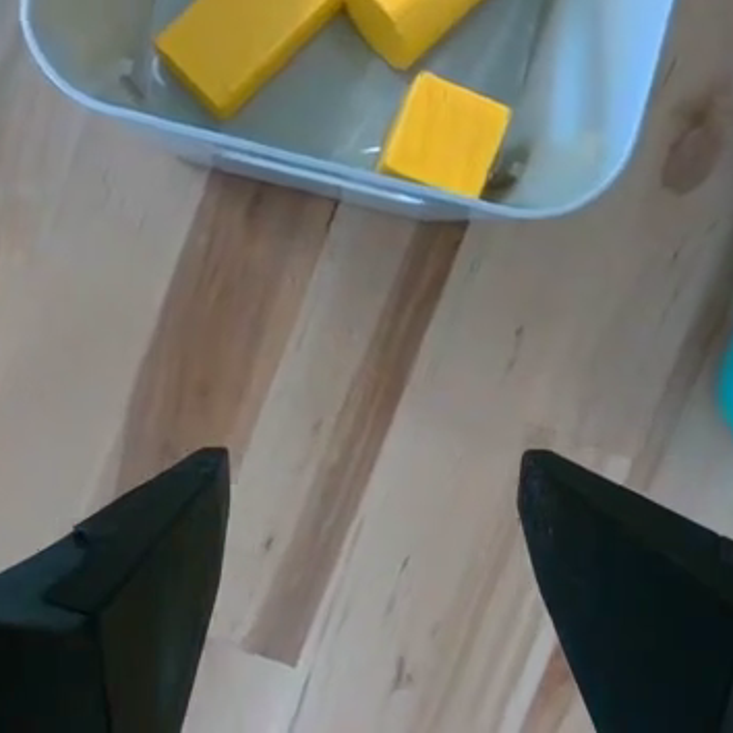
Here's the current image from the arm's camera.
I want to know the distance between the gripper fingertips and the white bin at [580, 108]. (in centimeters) Estimated at 12.6 cm.
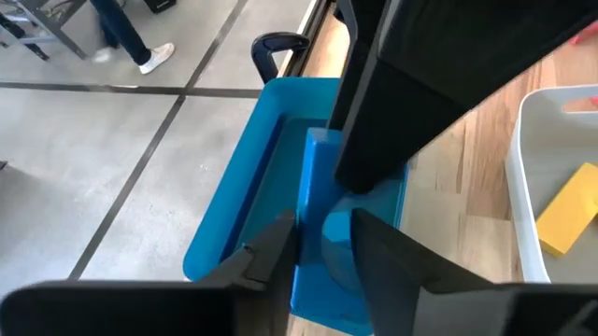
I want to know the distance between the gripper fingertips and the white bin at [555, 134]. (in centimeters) Estimated at 29.5 cm.
